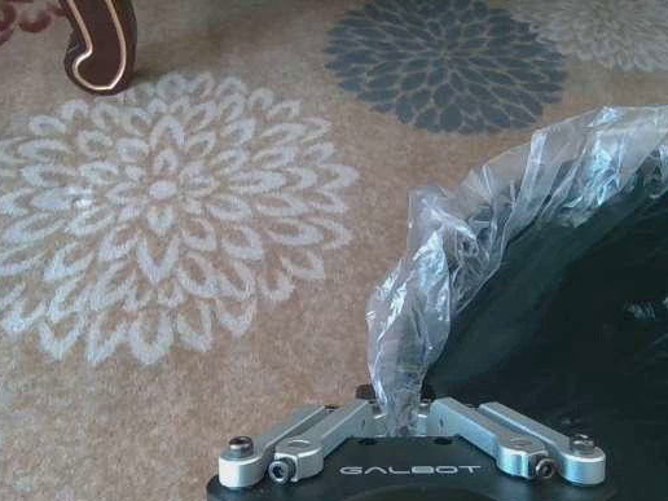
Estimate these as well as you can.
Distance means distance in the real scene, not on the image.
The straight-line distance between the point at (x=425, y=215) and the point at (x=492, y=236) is twenty-five millimetres.
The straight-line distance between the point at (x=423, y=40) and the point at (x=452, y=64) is seventy-one millimetres.
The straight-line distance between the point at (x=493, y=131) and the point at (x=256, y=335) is four hundred twenty-five millimetres.
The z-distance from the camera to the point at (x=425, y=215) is one hundred eighty-five millimetres.
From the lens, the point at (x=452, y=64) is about seven hundred seventy-seven millimetres away.
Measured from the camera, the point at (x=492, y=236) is one hundred eighty millimetres away.
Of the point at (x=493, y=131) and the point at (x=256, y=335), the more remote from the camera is the point at (x=493, y=131).
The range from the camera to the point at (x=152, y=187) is six hundred ten millimetres.
